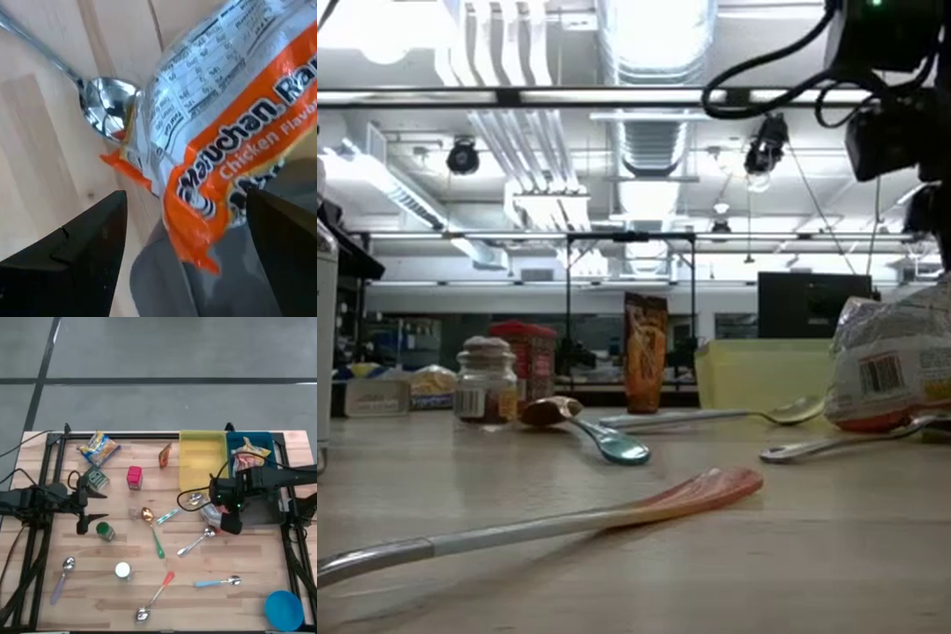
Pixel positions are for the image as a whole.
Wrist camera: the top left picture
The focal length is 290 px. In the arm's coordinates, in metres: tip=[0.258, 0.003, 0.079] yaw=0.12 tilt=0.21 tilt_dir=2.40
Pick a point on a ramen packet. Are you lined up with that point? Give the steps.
Ramen packet: pixel (264, 114)
Spot straight below the gripper: (193, 201)
Error right in the picture ≈ 0.025 m
Error up in the picture ≈ 0.034 m
Picture right, in the arm's axes = (cos(yaw), sin(yaw)) = (cos(0.12), sin(0.12)) = (0.993, 0.120)
Picture up, in the arm's axes = (-sin(yaw), cos(yaw)) = (-0.120, 0.993)
Move = error right × picture right + error up × picture up = 0.025 × (0.993, 0.120) + 0.034 × (-0.120, 0.993) = (0.021, 0.037) m
New position = tip + move = (0.258, 0.003) + (0.021, 0.037) = (0.279, 0.040) m
Distance to move = √(0.021² + 0.037²) = 0.043 m
Lined up (within 0.02 m)? 0.043 ≥ 0.02, so no
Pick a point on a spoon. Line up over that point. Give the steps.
Spoon: pixel (101, 100)
Spot straight below the gripper: (193, 201)
Error right in the picture ≈ -0.065 m
Error up in the picture ≈ 0.038 m
Picture right, in the arm's axes = (cos(yaw), sin(yaw)) = (cos(0.12), sin(0.12)) = (0.993, 0.120)
Picture up, in the arm's axes = (-sin(yaw), cos(yaw)) = (-0.120, 0.993)
Move = error right × picture right + error up × picture up = -0.065 × (0.993, 0.120) + 0.038 × (-0.120, 0.993) = (-0.069, 0.030) m
New position = tip + move = (0.258, 0.003) + (-0.069, 0.030) = (0.189, 0.033) m
Distance to move = √((-0.069)² + 0.030²) = 0.075 m
Lined up to begin with (within 0.02 m)? 0.075 ≥ 0.02, so no
